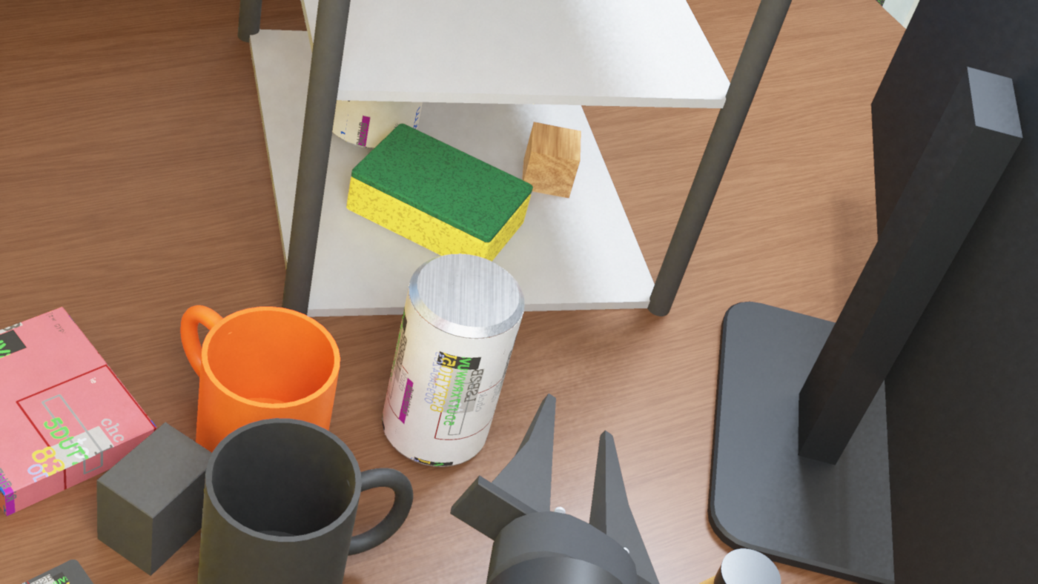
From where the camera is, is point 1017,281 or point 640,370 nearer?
point 1017,281

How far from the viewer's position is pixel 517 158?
1.06 meters

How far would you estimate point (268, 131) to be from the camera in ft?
3.36

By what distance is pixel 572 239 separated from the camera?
1005 millimetres

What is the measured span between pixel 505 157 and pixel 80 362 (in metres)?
0.37

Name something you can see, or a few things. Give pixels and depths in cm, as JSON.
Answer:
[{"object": "mug", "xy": [288, 499], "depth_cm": 76.1}]

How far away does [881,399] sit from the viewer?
0.95 m

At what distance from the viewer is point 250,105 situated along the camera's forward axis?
1051 millimetres

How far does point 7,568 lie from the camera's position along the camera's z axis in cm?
73.5

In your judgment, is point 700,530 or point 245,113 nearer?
point 700,530

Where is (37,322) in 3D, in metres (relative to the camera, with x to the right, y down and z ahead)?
(-0.288, 0.018, 0.833)

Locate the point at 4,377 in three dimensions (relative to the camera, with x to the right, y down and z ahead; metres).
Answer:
(-0.295, 0.049, 0.798)

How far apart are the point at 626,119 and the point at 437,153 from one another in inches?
8.38

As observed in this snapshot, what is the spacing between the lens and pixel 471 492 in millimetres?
589

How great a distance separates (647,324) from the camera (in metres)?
0.97

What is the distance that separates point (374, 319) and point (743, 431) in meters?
0.25

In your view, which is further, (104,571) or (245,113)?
(245,113)

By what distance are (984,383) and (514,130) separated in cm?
49.6
